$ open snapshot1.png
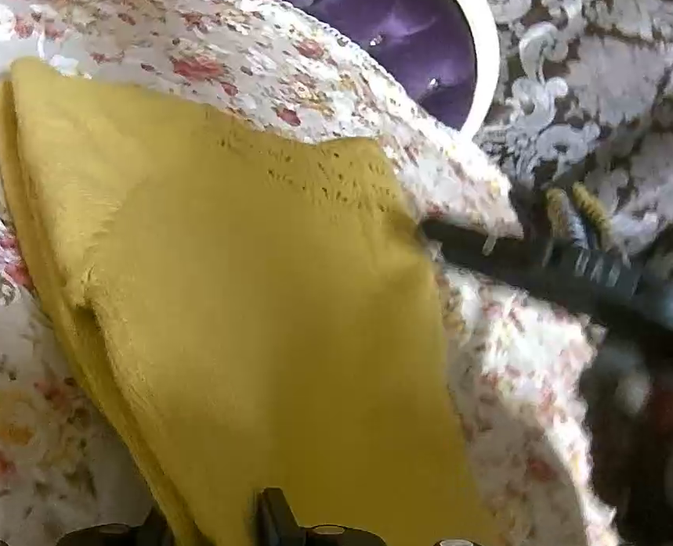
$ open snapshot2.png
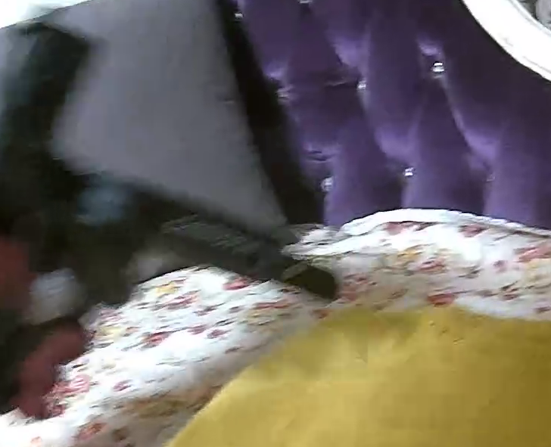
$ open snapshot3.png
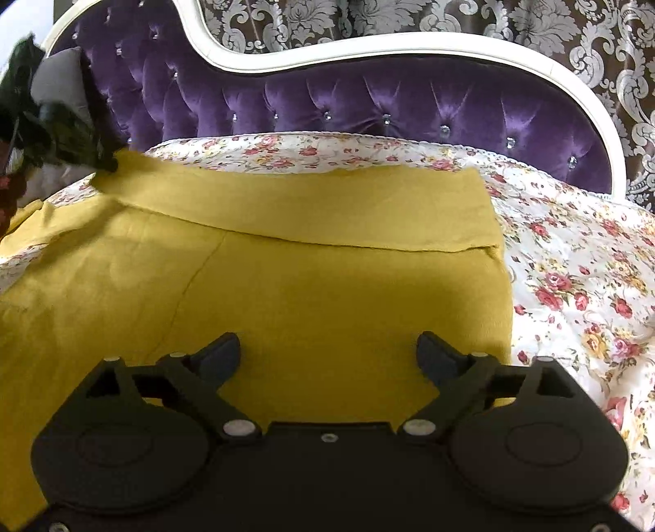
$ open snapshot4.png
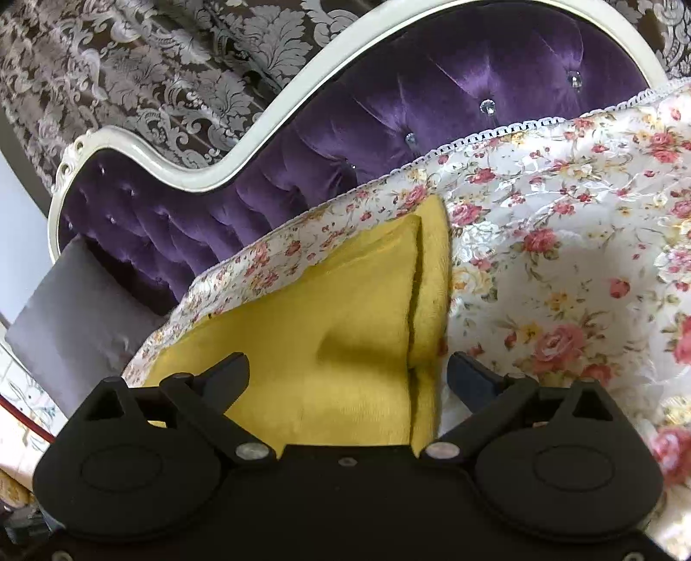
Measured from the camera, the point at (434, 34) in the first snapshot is 684 millimetres away.
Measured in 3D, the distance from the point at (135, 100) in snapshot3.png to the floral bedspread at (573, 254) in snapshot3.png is 829 millimetres.
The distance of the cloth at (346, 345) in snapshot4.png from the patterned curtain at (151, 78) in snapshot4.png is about 629 millimetres.
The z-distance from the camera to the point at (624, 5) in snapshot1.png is 705 millimetres.
